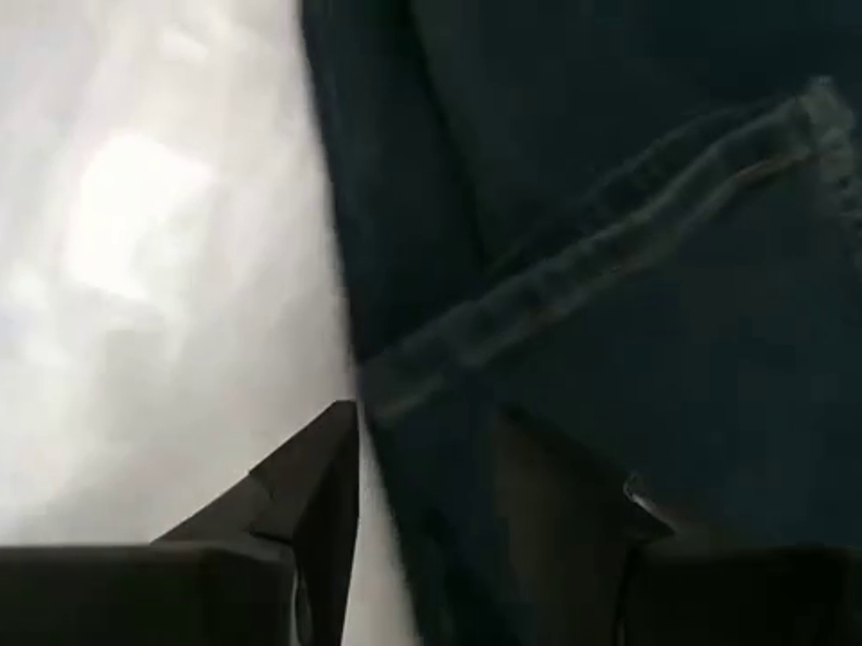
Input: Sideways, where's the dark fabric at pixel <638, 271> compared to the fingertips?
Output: Right 78 millimetres
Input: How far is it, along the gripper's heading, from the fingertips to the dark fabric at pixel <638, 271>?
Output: 91 millimetres
